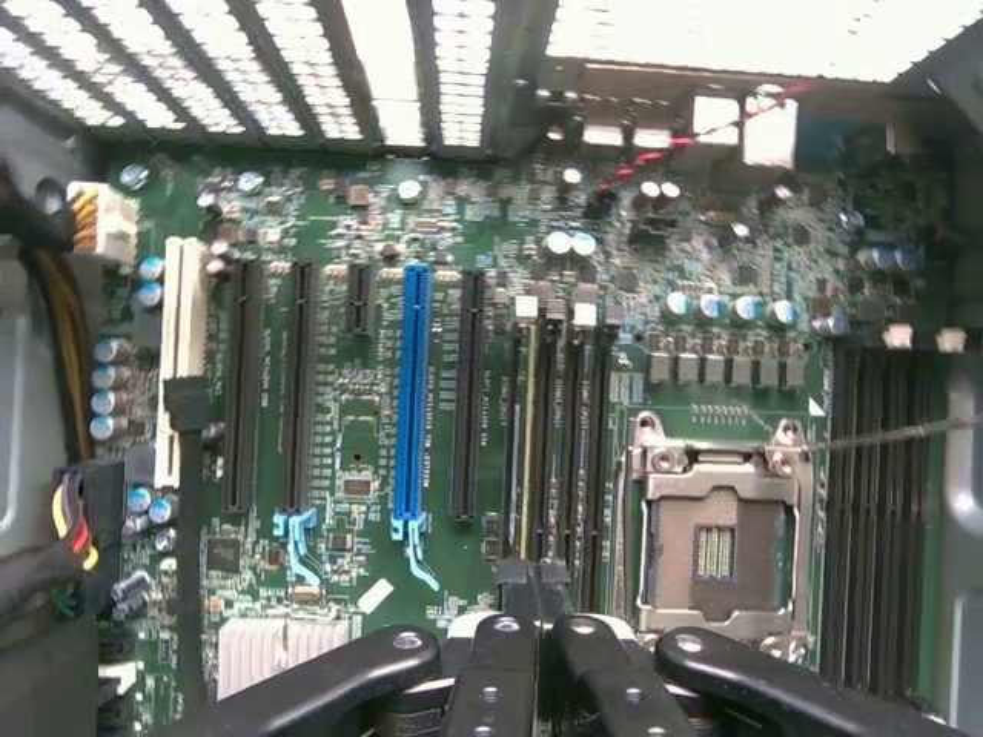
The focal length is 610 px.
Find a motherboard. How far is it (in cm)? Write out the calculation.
Position in the image: (476, 367)
Edge pixels: (95, 436), (825, 455)
Size in the image = sqrt((825 - 95)^2 + (455 - 436)^2) = 730 px
Physical size ≈ 27.0 cm
Depth = focal length * physical size / size in the image = 610 * 27.0 / 730 = 22.6 cm
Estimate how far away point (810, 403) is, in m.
0.232
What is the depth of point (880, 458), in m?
0.233
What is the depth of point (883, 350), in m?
0.231
